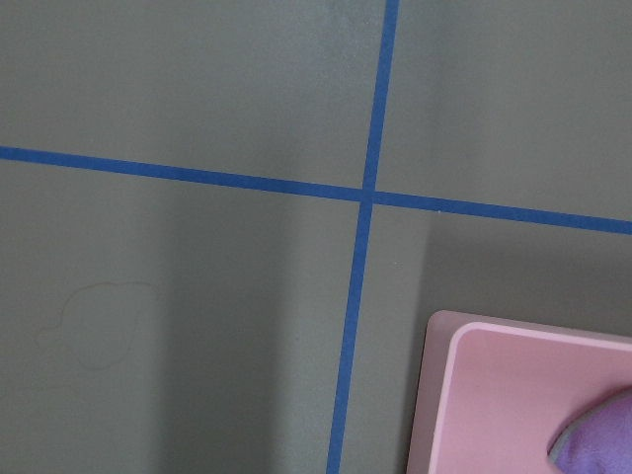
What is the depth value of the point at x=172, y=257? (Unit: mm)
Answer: That's 363 mm.
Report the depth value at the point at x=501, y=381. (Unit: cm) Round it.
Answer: 35 cm, roughly.
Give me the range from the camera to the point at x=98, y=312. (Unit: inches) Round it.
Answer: 14 in or so.
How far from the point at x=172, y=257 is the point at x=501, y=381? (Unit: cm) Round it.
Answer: Just about 27 cm.
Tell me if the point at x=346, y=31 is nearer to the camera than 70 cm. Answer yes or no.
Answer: Yes
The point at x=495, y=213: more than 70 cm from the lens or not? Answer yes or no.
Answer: No
